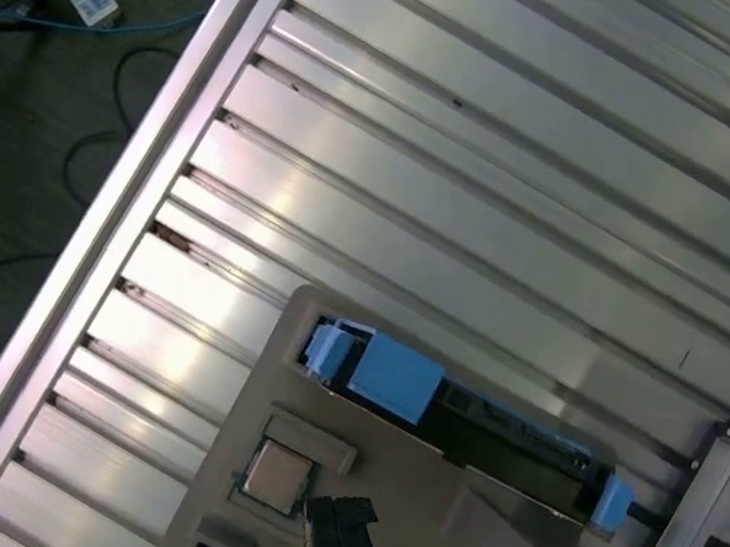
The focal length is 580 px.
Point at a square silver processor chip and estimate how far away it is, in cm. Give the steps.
Location: (277, 476)
Edges: (251, 462), (303, 491)
Span in the image = sqrt((303 - 251)^2 + (491 - 462)^2) = 60 px
Actual span ≈ 3.4 cm
Depth = focal length * actual span / span in the image = 580 * 3.4 / 60 = 32.9 cm
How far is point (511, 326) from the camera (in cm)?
34.9
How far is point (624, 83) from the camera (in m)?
0.355
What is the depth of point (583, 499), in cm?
19.1
